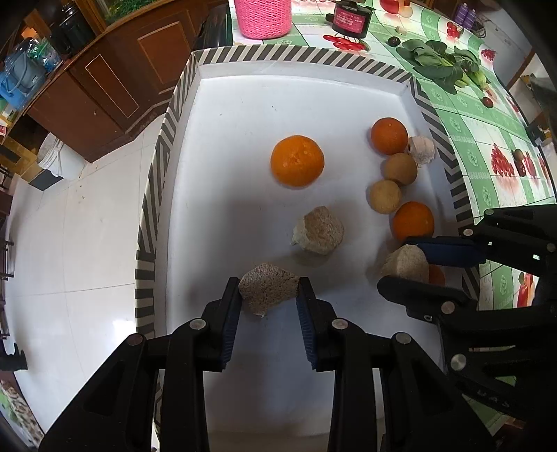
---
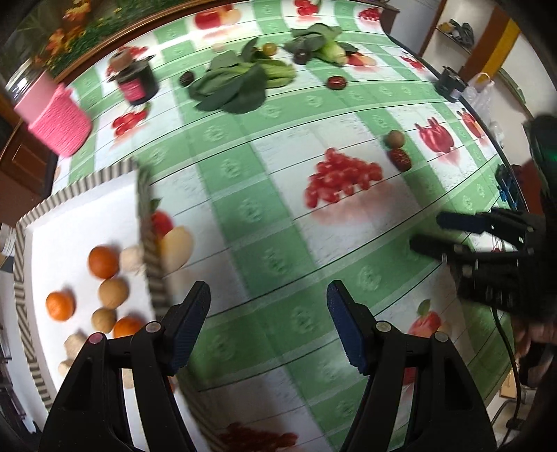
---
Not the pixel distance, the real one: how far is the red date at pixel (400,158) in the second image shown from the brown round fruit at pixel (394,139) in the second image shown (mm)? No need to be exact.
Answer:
24
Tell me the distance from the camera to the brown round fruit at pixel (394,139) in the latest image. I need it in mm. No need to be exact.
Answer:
190
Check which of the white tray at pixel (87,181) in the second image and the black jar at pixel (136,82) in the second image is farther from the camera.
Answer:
black jar
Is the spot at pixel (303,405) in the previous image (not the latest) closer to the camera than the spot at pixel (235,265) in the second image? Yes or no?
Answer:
Yes.
